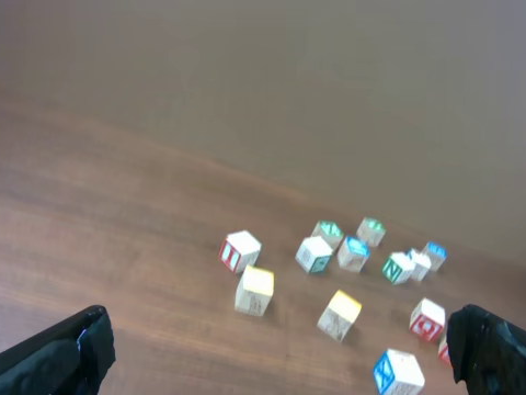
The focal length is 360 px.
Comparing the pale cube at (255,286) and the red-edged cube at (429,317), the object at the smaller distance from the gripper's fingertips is the pale cube.
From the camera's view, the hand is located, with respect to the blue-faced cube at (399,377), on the left.
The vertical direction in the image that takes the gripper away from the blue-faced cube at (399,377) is up.
